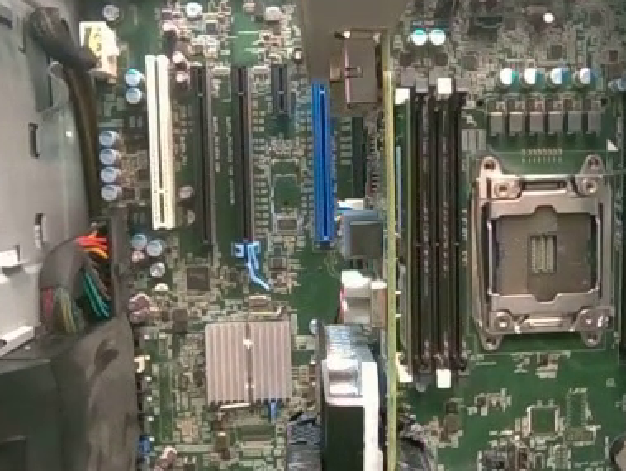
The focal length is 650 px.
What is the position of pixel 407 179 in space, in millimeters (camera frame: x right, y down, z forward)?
(49, -29, 338)

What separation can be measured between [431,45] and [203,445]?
24.3 centimetres

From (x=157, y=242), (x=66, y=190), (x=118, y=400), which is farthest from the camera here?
(x=157, y=242)

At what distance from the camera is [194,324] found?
34.4cm

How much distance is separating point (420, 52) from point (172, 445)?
0.246 metres

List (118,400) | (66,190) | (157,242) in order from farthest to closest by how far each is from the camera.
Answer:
(157,242), (66,190), (118,400)

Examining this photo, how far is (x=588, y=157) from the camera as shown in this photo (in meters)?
0.341

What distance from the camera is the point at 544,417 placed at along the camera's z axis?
35.2 cm

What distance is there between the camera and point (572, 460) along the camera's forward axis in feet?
1.162

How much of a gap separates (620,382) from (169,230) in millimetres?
257

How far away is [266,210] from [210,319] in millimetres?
65

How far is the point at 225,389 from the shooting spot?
34.0cm

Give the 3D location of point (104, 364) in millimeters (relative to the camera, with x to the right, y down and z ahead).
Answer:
(-89, 55, 278)

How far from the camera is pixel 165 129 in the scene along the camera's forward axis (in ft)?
1.074

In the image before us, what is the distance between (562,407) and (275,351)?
16.0 centimetres

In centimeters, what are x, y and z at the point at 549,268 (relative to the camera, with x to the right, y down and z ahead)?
(12.6, 1.8, 34.4)

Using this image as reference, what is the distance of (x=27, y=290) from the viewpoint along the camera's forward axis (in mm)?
265

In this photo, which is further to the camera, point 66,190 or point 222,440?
point 222,440

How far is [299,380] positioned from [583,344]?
0.509 ft

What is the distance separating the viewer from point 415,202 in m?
0.339

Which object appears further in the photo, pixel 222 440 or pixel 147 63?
pixel 222 440

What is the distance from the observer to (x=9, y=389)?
21.4 cm
